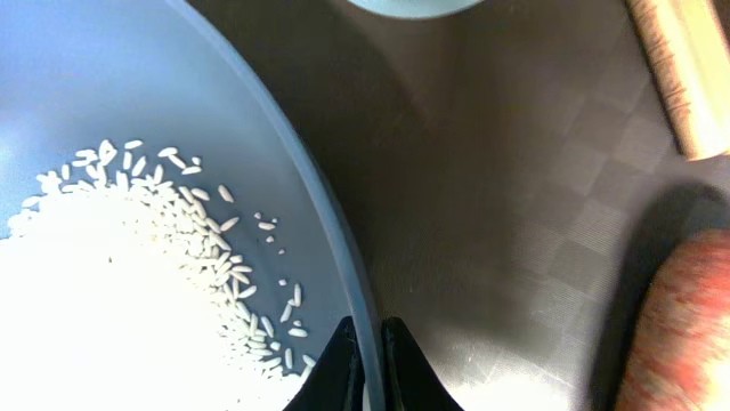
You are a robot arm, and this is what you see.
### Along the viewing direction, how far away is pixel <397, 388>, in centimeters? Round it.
Around 6 centimeters.

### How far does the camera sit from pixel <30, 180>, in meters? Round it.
It's 0.12 meters away.

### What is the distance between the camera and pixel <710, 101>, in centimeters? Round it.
Estimated at 9 centimeters.

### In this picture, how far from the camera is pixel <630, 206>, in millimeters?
Its depth is about 99 millimeters.

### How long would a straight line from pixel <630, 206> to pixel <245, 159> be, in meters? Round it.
My estimate is 0.11 meters.

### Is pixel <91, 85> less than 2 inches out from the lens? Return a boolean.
false

